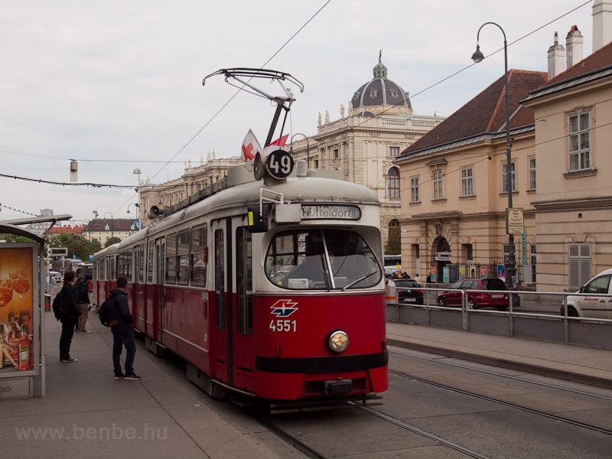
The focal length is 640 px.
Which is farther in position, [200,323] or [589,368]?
[589,368]

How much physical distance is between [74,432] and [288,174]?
3.79 metres

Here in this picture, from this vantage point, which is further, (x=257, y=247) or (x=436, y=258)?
(x=436, y=258)

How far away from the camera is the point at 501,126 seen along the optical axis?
3781 cm

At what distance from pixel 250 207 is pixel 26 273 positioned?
362cm

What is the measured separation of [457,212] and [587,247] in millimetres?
14645

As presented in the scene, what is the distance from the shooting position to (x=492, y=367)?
1220 cm

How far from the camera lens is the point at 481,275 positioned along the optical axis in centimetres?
3612

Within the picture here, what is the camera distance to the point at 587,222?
993 inches

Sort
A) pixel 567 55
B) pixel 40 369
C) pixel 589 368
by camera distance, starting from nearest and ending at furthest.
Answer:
pixel 40 369 → pixel 589 368 → pixel 567 55

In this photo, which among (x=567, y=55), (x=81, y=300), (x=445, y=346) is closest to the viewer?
(x=445, y=346)

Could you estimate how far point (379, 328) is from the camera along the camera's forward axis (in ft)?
25.0

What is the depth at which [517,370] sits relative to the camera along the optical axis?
38.6 feet

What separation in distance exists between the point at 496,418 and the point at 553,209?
20722mm

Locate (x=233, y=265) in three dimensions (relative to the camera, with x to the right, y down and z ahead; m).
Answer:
(-0.90, 0.45, 8.00)

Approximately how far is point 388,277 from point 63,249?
2425 cm

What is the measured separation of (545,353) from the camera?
42.4 ft

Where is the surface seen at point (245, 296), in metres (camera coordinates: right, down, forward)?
(-0.72, 0.81, 7.74)

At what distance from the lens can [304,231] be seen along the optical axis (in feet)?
24.7

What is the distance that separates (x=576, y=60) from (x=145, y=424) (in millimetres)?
35578

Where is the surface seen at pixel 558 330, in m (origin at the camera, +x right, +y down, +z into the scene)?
(5.62, 2.26, 14.30)

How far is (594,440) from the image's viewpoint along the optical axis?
6887mm
